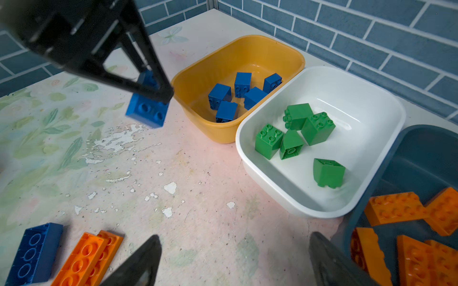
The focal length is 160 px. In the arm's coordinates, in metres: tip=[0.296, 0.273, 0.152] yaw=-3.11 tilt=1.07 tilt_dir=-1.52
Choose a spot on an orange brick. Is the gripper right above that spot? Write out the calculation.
Orange brick: at (396, 207)
Spot straight below the gripper: (235, 255)
Gap right in the image ≈ 0.211 m
Gap up in the image ≈ 0.046 m
Image right, in the arm's axes = (cos(yaw), sin(yaw)) = (cos(-3.11), sin(-3.11)) = (-1.000, -0.032)
Image up, in the arm's axes = (-sin(yaw), cos(yaw)) = (0.032, -1.000)
Move = gap right * image right + gap up * image up = 0.211 * (-1.000, -0.032) + 0.046 * (0.032, -1.000) = (-0.210, -0.053) m
New position = tip + move = (0.296, 0.273) + (-0.210, -0.053) = (0.086, 0.220) m
Length of the move = sqrt((-0.210)^2 + (-0.053)^2) = 0.217 m
Lined up (within 0.02 m)? 0.217 >= 0.02, so no
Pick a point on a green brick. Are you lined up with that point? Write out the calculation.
Green brick: at (318, 127)
Spot straight below the gripper: (235, 255)
Gap right in the image ≈ 0.134 m
Gap up in the image ≈ 0.157 m
Image right, in the arm's axes = (cos(yaw), sin(yaw)) = (cos(-3.11), sin(-3.11)) = (-1.000, -0.032)
Image up, in the arm's axes = (-sin(yaw), cos(yaw)) = (0.032, -1.000)
Move = gap right * image right + gap up * image up = 0.134 * (-1.000, -0.032) + 0.157 * (0.032, -1.000) = (-0.129, -0.161) m
New position = tip + move = (0.296, 0.273) + (-0.129, -0.161) = (0.167, 0.112) m
Length of the move = sqrt((-0.129)^2 + (-0.161)^2) = 0.206 m
Lined up (within 0.02 m)? 0.206 >= 0.02, so no
